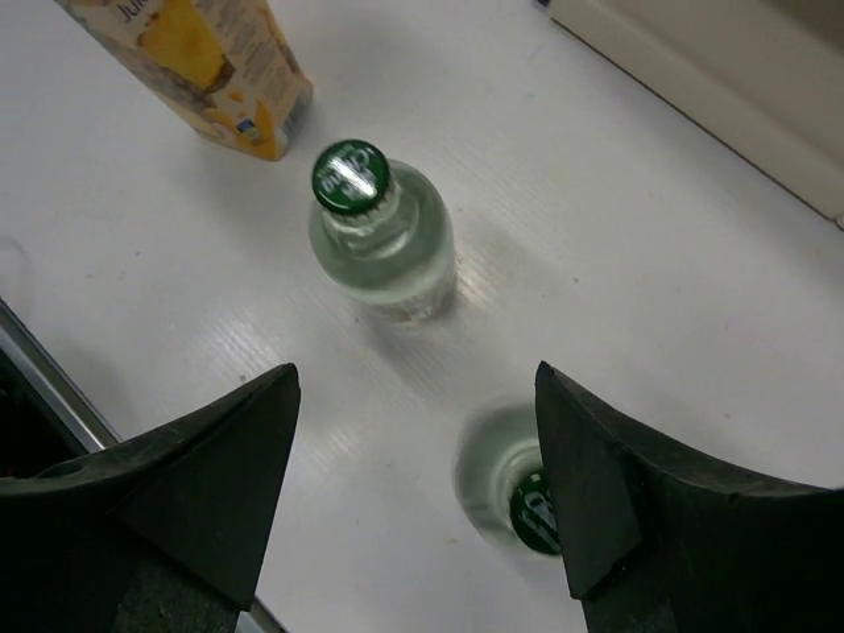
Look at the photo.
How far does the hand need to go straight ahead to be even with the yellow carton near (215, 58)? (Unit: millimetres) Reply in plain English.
The along-axis distance from the fingertips to the yellow carton near (215, 58) works out to 182 mm.
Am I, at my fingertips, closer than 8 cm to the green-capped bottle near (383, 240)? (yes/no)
yes
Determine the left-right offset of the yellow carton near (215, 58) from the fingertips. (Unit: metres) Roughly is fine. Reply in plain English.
The side offset from the fingertips to the yellow carton near (215, 58) works out to 0.11 m to the left.
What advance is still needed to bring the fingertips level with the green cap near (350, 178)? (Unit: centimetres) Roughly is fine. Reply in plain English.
Only counting the approach direction, the green cap near (350, 178) is forward of the fingertip plane by 6 cm.
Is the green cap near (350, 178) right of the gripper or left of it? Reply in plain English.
With respect to the fingers, the green cap near (350, 178) is located on the left.
